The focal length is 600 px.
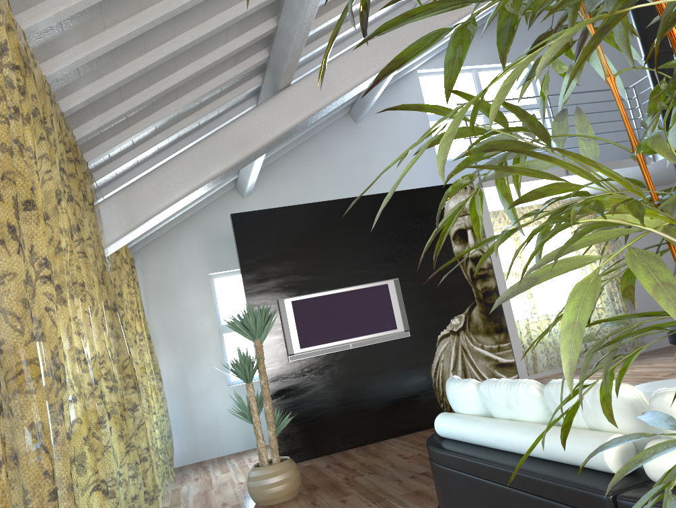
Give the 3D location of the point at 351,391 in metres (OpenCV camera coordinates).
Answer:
(0.14, 1.42, 6.18)

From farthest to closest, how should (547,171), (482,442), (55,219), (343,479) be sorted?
(55,219) → (547,171) → (343,479) → (482,442)

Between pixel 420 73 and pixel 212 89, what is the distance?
5.35 metres

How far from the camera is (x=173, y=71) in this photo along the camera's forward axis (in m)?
3.97

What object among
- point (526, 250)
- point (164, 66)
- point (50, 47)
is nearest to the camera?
point (50, 47)

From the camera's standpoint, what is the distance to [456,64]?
92 centimetres

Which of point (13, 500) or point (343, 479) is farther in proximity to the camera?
point (13, 500)

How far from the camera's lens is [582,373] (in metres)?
0.81

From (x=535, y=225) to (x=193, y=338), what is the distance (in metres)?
9.77

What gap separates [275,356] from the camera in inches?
239

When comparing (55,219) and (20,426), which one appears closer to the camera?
(20,426)

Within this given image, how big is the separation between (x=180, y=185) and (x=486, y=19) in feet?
22.2

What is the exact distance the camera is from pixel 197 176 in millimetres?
4583

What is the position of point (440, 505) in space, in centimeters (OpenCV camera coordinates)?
(51, 125, 297)

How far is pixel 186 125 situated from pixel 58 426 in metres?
7.27

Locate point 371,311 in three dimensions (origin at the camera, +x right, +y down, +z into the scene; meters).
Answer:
(0.35, 0.61, 6.34)

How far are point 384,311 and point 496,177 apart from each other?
5447 millimetres

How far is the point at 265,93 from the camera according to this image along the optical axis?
5.17m

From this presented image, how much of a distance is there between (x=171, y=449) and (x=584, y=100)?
483 inches

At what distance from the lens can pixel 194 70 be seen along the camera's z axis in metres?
4.04

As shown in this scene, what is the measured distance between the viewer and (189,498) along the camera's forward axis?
5.32 m

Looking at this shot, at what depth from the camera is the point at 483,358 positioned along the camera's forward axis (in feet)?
21.7

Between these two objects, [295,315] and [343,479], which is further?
[295,315]
